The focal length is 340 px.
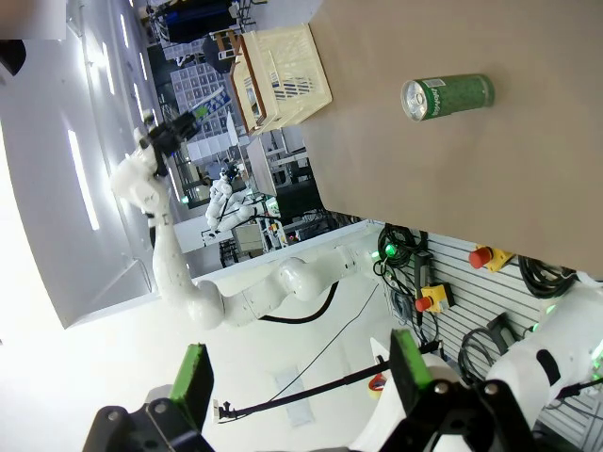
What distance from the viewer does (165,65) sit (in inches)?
206.51

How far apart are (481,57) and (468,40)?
0.035 m

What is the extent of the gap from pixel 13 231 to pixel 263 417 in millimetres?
1831

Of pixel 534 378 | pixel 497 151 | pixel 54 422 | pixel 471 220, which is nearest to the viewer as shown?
pixel 534 378

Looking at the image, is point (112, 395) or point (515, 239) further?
point (112, 395)

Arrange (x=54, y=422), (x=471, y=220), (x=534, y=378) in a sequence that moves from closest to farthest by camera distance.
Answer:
(x=534, y=378) → (x=471, y=220) → (x=54, y=422)

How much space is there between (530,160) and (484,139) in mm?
92

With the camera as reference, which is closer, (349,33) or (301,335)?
(349,33)

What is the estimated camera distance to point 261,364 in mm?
1568

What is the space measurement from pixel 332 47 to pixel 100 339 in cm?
166.8

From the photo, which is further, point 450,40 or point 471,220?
point 471,220

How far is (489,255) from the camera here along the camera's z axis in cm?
60.0

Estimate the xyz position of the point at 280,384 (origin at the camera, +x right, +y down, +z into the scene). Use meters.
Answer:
(-0.079, 0.725, 1.578)

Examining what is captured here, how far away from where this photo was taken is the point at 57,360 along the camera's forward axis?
59.10 inches

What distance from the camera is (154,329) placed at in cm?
154.2

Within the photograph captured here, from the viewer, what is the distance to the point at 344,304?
1615 mm

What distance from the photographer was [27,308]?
163.9 centimetres

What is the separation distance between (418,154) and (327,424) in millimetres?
1463

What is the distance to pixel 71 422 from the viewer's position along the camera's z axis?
1.500 metres

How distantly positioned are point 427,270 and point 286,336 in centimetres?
85.6

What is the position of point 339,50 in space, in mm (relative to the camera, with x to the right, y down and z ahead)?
(109, -470, 775)

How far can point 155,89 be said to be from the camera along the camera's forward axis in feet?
17.314

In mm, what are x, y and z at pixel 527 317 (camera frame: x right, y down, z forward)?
(488, 171, 598)
